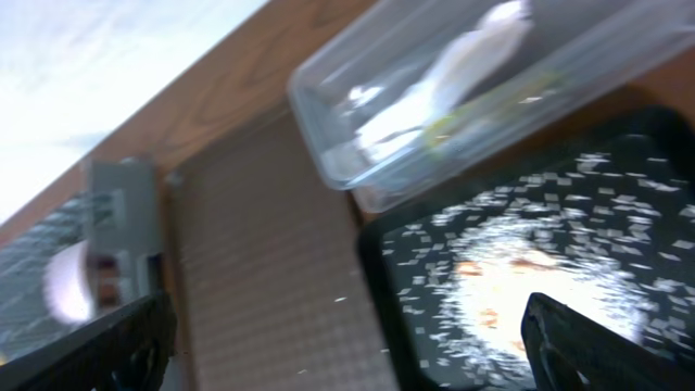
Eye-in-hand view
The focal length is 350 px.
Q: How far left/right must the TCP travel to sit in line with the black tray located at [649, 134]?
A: 9.3 in to the right
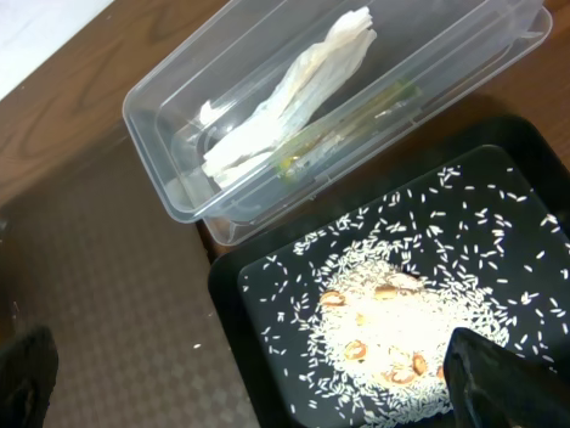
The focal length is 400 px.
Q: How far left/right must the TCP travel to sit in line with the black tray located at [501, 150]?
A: 7.6 in to the right
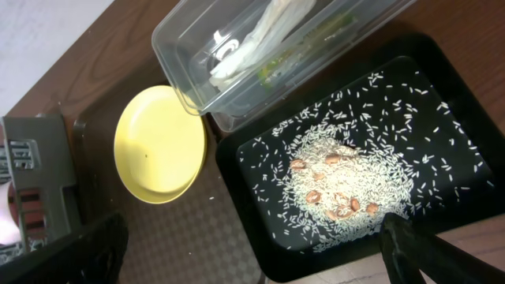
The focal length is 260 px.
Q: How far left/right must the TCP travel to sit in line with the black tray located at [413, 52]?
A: 6.9 in to the right
